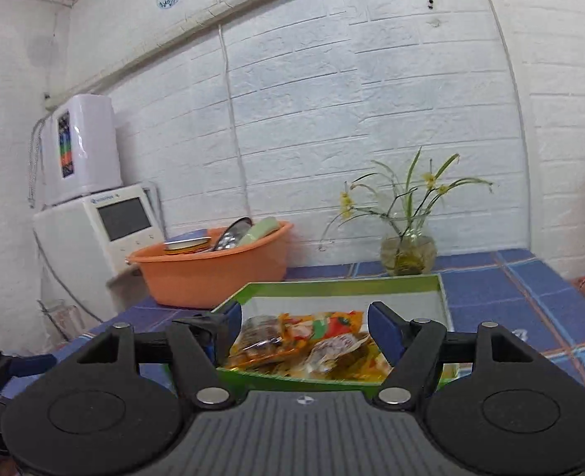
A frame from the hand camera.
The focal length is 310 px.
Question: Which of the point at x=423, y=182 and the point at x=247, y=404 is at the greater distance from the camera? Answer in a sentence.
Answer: Between the point at x=247, y=404 and the point at x=423, y=182, the one that lies farther from the camera is the point at x=423, y=182.

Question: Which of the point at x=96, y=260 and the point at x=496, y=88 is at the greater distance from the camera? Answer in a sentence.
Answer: Between the point at x=496, y=88 and the point at x=96, y=260, the one that lies farther from the camera is the point at x=96, y=260.

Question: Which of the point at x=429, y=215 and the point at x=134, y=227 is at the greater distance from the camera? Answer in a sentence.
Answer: Between the point at x=134, y=227 and the point at x=429, y=215, the one that lies farther from the camera is the point at x=134, y=227.

